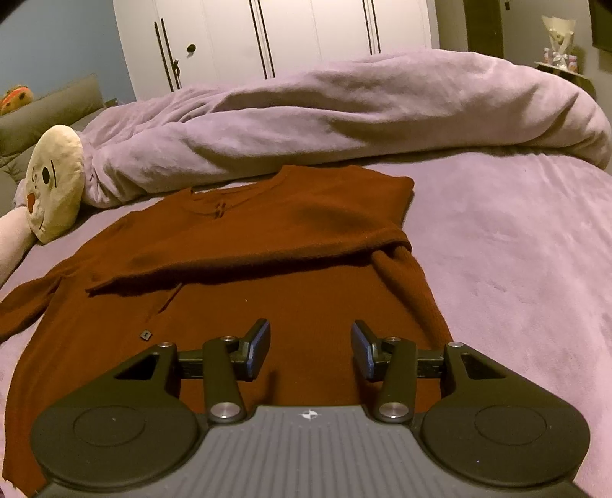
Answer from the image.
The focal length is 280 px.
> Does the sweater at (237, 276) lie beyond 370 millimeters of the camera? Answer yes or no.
no
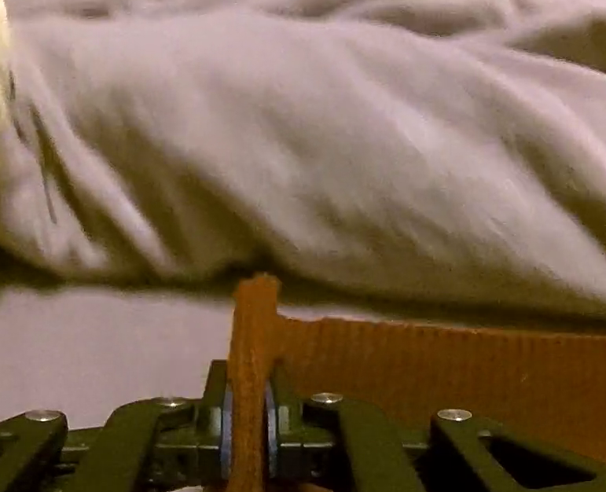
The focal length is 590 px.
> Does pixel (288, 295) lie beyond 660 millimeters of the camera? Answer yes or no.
no
